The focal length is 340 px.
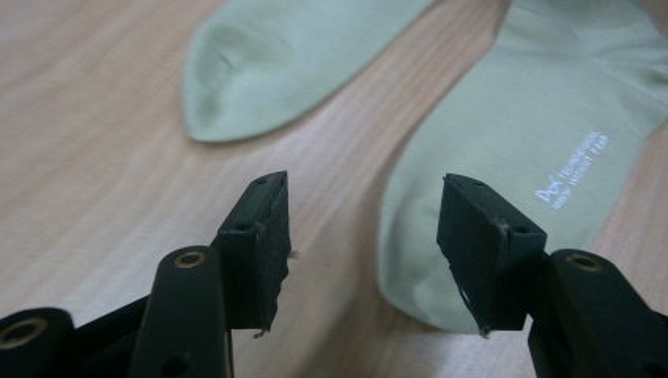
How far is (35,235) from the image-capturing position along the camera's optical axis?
12.3 cm

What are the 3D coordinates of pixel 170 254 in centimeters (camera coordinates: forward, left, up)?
(7.1, 3.4, -1.4)

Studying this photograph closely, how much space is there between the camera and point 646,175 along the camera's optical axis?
0.140m

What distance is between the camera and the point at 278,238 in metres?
0.090

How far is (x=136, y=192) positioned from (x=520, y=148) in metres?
0.156

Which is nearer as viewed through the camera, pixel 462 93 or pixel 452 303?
pixel 452 303

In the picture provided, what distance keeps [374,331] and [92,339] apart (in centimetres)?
8.1

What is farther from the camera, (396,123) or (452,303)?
(396,123)

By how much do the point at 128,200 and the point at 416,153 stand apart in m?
0.115

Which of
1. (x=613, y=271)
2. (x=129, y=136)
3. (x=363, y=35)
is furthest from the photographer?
(x=363, y=35)

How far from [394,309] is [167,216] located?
89 millimetres

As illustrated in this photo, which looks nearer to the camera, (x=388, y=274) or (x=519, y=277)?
(x=519, y=277)

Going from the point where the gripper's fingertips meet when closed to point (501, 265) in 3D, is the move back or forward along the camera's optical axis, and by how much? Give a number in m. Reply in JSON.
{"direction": "back", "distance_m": 0.042}

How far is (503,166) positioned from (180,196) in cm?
12.9

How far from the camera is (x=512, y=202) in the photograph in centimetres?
13.3

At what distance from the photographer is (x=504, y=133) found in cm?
14.6

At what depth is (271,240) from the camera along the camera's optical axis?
0.270ft

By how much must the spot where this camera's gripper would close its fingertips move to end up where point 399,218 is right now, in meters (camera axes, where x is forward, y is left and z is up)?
(0.017, -0.015, -0.004)

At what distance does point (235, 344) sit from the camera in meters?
0.112

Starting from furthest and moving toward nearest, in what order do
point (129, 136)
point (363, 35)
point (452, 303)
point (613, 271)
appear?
point (363, 35) → point (129, 136) → point (452, 303) → point (613, 271)

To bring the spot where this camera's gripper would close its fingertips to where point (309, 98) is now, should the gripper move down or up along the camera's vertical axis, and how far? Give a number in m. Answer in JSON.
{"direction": "up", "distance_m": 0.047}

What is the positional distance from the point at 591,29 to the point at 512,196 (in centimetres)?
10.9

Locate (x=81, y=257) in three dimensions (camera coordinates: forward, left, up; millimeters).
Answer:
(120, 90, -24)

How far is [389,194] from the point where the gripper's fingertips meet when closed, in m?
0.024

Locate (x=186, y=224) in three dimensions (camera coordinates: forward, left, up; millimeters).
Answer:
(126, 55, -13)

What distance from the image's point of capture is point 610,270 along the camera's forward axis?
0.212 feet

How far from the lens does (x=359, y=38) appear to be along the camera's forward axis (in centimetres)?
16.0
